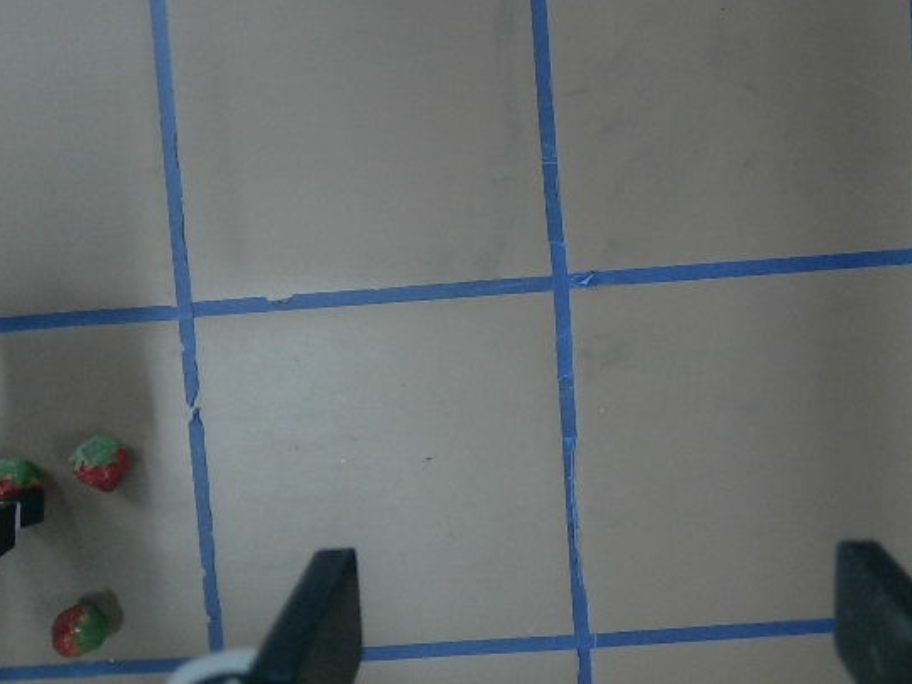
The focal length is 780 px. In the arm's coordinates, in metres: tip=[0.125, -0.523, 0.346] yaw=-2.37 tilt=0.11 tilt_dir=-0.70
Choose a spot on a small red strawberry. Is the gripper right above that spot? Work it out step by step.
Small red strawberry: pixel (100, 460)
Where the gripper would land: (565, 374)
Gap right in the picture ≈ -0.295 m
Gap up in the picture ≈ -0.047 m
Picture right, in the arm's axes = (cos(yaw), sin(yaw)) = (cos(-2.37), sin(-2.37)) = (-0.717, -0.697)
Picture up, in the arm's axes = (-sin(yaw), cos(yaw)) = (0.697, -0.717)
Move = gap right × picture right + gap up × picture up = -0.295 × (-0.717, -0.697) + (-0.047) × (0.697, -0.717) = (0.179, 0.239) m
Target = tip + move = (0.125, -0.523) + (0.179, 0.239) = (0.304, -0.284) m
Length of the move = √(0.179² + 0.239²) = 0.299 m
Lined up (within 0.02 m)? 0.299 ≥ 0.02, so no
